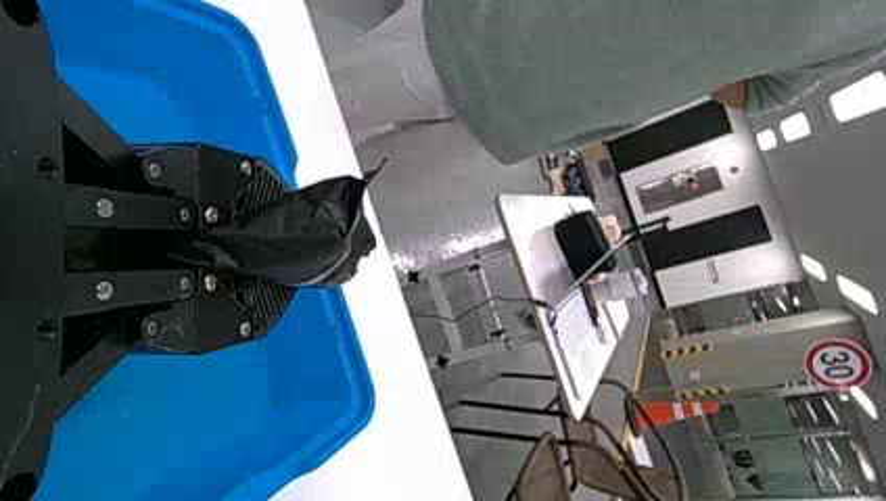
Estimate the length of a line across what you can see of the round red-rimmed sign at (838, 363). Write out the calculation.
Physical span ≈ 42.5 cm
Edges: (838, 339), (838, 387)
Apparent span = 387 − 339 = 48 px
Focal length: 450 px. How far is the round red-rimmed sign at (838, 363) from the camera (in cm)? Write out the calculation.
Depth = focal length × physical span ÷ apparent span = 450 × 42.5 ÷ 48 = 398.4 cm
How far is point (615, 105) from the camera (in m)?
0.702
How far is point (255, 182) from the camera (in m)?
0.147
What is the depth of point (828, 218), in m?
5.594
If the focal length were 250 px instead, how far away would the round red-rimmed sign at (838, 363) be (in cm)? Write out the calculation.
Depth = focal length × physical span ÷ apparent span = 250 × 42.5 ÷ 48 = 221.4 cm
